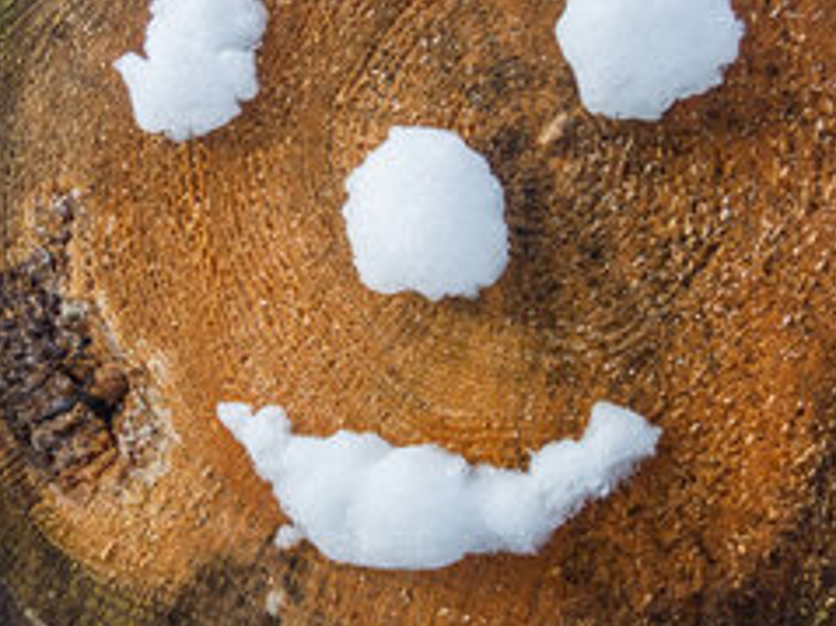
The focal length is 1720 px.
Q: Estimate the true distance between the knot in wood at pixel [47, 368] and the snow at pixel [431, 487].
a: 315 mm b: 554 mm c: 180 mm
A: c
Q: Distance from camera to the knot in wood at pixel [47, 368]: does it exceed 1000 mm?
a: No b: Yes
A: a
Q: Depth reading at the snow at pixel [431, 487]?
a: 1380 mm b: 155 mm c: 666 mm d: 322 mm
A: c
Q: Would you say the surface at [526, 536] sits under 870 mm away from the camera?
a: Yes b: No
A: a
Q: What distance separates the surface at [526, 536] from the surface at [145, 578]?
a: 161 mm b: 105 mm c: 68 mm d: 248 mm
A: a
